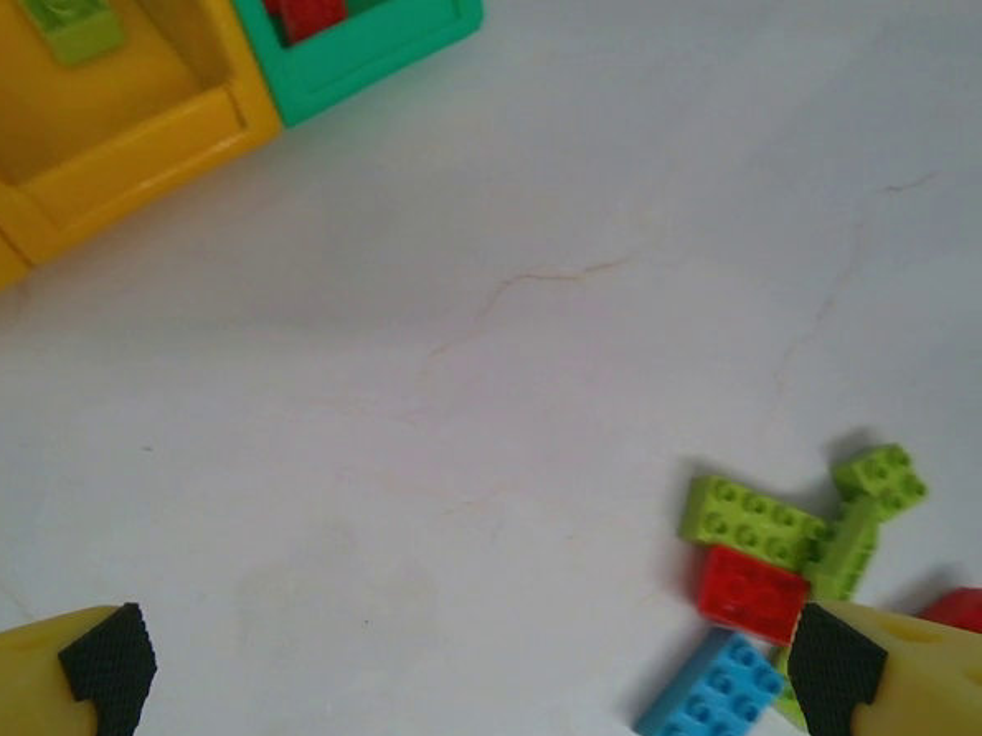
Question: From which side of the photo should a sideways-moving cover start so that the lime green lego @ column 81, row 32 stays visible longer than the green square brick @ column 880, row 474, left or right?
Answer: right

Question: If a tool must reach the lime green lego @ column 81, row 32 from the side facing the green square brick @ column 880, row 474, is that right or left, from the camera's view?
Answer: right

